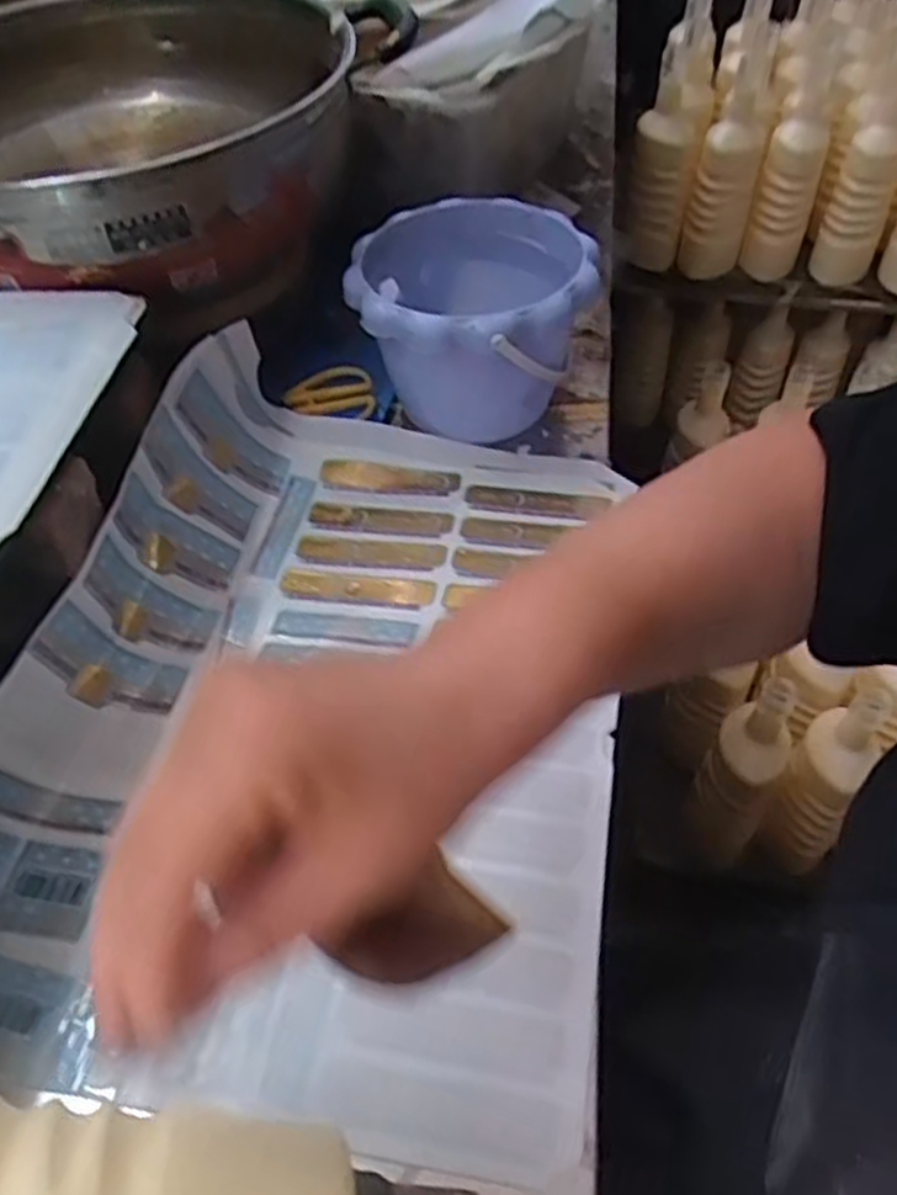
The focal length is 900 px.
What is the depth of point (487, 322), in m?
0.542
